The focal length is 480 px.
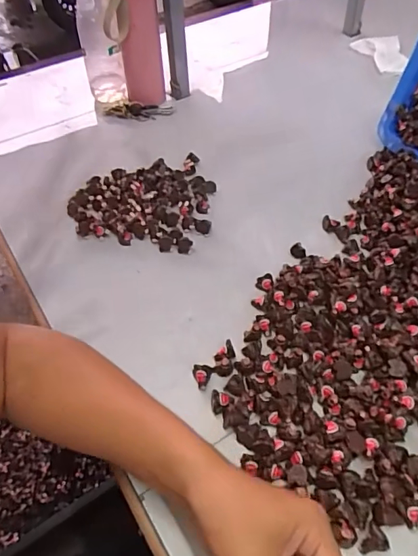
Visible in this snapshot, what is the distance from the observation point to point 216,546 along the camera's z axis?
34.2cm

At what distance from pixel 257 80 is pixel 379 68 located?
243 millimetres

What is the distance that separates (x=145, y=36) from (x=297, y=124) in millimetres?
317

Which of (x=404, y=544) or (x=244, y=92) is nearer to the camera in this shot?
(x=404, y=544)

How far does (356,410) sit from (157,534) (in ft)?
0.68

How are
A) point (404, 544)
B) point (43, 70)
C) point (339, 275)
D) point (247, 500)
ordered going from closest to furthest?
1. point (247, 500)
2. point (404, 544)
3. point (339, 275)
4. point (43, 70)

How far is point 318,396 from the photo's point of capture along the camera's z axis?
1.591 ft

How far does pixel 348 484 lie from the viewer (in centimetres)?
42.9

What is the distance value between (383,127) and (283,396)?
45.2 centimetres

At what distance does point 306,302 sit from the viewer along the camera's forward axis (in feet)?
1.80

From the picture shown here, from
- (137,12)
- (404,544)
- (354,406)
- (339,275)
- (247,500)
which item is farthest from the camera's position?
(137,12)

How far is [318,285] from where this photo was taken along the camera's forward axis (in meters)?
0.55

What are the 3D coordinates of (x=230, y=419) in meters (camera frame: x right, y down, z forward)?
(0.020, 0.133, 0.466)

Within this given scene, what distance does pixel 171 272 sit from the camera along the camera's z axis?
60.6 centimetres

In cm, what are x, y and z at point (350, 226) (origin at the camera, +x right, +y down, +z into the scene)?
(18.4, -6.8, 62.1)

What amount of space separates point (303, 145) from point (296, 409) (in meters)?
0.54

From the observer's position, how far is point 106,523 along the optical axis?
35.77 inches

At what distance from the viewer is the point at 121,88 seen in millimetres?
840

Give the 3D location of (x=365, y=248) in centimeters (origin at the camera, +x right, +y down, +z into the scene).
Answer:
(19.8, -3.8, 60.7)

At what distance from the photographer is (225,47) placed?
114.2 centimetres

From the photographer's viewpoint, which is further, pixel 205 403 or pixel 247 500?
pixel 205 403

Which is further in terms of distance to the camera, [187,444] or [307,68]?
[307,68]

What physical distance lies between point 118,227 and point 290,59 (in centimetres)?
62.9
